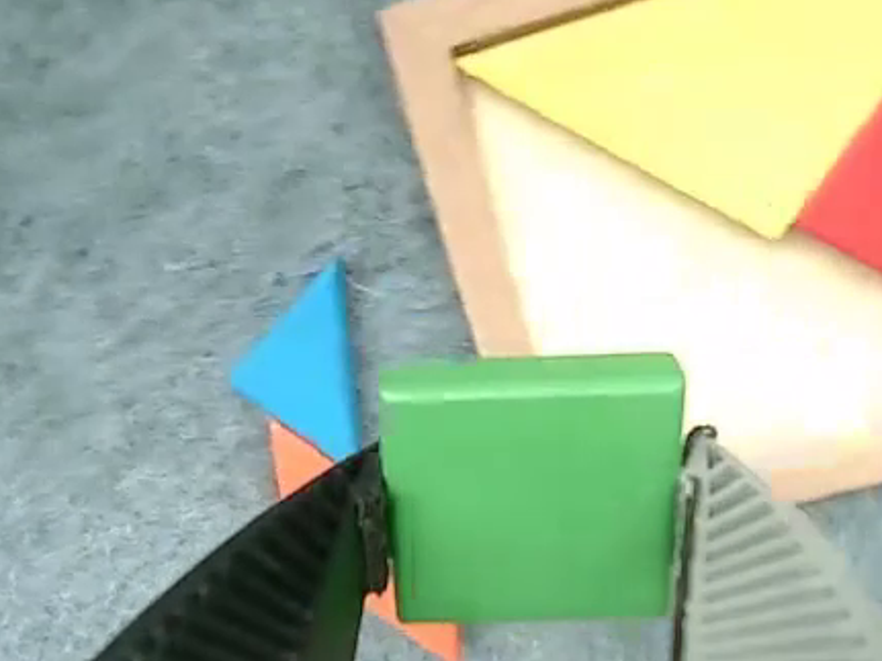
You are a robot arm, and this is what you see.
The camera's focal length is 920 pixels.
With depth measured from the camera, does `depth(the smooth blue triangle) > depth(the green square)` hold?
Yes
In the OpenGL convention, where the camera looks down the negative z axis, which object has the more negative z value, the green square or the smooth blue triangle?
The smooth blue triangle
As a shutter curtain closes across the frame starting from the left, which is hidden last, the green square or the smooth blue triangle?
The green square
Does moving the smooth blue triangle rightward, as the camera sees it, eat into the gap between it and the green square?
Yes
